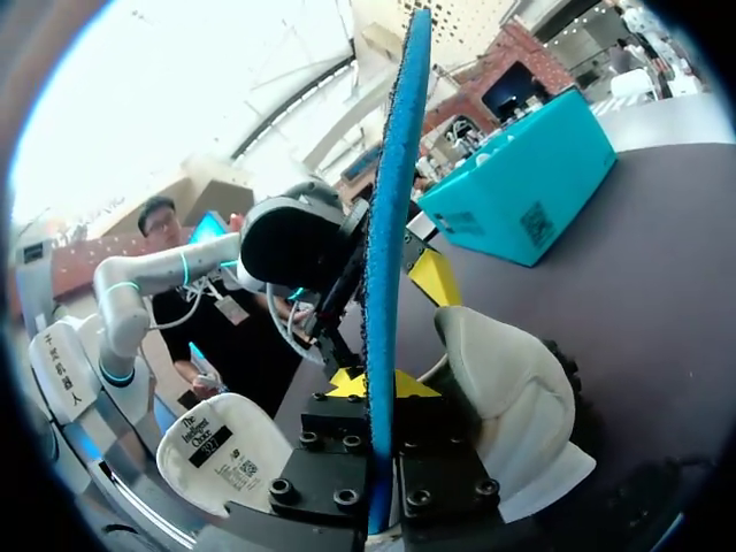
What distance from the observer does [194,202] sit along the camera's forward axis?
4.387 meters

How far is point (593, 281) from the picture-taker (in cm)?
16.5

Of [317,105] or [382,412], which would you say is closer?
[382,412]

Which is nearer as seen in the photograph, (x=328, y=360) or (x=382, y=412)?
(x=382, y=412)

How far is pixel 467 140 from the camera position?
14.249ft

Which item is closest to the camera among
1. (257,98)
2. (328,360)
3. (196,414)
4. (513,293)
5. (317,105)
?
(196,414)

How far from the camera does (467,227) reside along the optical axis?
0.381 meters

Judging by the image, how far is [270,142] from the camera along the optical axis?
6.033 m

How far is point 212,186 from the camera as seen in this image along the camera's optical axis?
4829 mm

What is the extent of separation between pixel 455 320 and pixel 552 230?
25.9 cm

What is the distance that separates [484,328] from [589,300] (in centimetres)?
16.1

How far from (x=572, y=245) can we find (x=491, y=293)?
0.415 feet

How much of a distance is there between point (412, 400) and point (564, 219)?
30.6 cm

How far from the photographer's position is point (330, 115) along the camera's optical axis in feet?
19.251

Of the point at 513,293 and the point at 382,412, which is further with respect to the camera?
the point at 513,293

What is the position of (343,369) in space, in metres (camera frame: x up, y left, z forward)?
(-0.066, 0.032, 0.175)

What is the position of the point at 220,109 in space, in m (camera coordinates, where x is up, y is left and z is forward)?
(4.182, 3.993, 3.680)

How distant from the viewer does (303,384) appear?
1.934 ft

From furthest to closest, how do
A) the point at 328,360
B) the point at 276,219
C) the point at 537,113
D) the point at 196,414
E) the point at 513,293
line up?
the point at 537,113, the point at 513,293, the point at 328,360, the point at 276,219, the point at 196,414

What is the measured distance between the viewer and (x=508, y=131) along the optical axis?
17.43 inches

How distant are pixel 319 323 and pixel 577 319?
22.8 cm

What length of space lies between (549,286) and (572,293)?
3.6cm

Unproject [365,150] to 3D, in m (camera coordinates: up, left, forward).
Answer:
(3.972, 0.604, 6.482)
